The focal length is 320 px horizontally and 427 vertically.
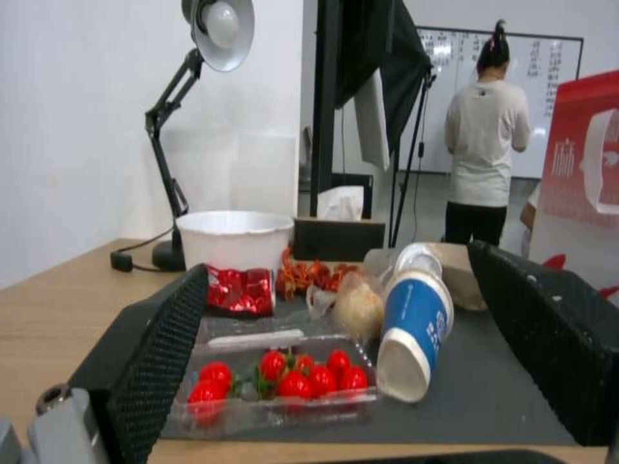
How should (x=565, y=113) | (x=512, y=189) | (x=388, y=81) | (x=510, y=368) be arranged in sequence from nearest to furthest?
(x=510, y=368) < (x=565, y=113) < (x=388, y=81) < (x=512, y=189)

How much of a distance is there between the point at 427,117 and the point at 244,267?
252.6cm

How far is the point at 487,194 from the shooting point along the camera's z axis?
6.798 ft

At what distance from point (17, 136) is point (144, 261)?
1.573 ft

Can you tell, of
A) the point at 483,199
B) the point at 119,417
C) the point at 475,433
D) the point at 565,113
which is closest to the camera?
the point at 119,417

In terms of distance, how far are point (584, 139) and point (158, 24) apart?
89.8 cm

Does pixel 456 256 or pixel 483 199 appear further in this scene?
pixel 483 199

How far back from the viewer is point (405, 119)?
1.411m

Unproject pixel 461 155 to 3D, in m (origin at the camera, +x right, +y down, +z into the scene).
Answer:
(1.011, -0.412, 2.112)

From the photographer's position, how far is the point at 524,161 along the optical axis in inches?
108.76

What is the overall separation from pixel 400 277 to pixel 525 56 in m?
3.024

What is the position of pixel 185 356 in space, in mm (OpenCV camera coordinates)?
(-39, 28, 98)

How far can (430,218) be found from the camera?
9.975ft

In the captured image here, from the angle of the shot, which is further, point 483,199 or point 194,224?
point 483,199

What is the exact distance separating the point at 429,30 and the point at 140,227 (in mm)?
2566

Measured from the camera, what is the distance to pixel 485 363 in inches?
15.47

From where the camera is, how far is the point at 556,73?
8.702ft

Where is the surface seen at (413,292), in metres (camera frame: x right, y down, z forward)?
(0.120, 0.048, 0.369)

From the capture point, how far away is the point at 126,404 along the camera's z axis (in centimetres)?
6.8

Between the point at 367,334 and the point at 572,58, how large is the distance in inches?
130.87

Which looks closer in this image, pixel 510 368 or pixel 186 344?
pixel 186 344

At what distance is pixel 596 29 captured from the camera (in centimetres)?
266.0

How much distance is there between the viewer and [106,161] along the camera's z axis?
832 mm
